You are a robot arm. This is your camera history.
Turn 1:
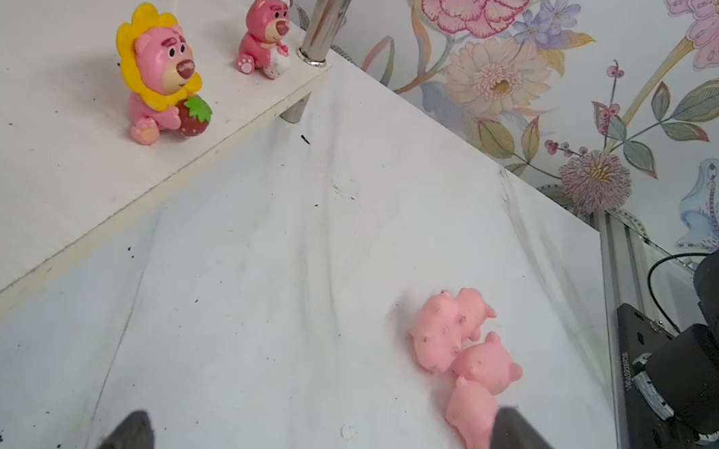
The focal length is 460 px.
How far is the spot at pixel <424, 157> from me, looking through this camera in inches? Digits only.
21.4

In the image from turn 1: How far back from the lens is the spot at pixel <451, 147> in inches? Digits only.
23.5

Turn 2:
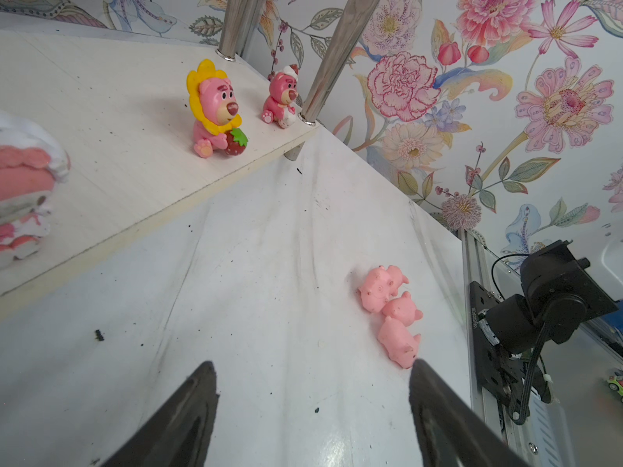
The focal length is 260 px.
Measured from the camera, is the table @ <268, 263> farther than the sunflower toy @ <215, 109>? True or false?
true

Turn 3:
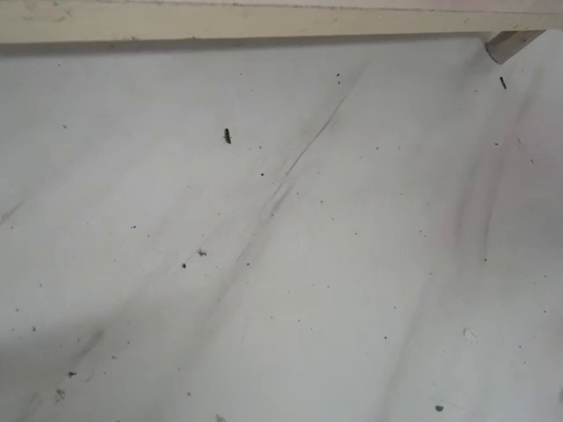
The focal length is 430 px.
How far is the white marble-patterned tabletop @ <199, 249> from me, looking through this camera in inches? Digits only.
7.2

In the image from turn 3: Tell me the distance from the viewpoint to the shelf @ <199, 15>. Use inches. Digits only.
5.9

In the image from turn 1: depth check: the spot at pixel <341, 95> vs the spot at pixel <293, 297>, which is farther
spot at pixel <341, 95>

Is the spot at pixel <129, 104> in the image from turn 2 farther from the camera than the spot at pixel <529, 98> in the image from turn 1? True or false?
false

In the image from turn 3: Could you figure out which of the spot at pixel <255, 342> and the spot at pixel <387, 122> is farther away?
spot at pixel <387, 122>

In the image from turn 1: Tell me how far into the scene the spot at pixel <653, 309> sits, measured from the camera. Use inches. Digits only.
21.3

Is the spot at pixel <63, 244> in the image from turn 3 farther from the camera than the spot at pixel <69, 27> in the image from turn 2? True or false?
false

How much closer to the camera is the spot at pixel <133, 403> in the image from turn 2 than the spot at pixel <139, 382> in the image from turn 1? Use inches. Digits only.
2.9

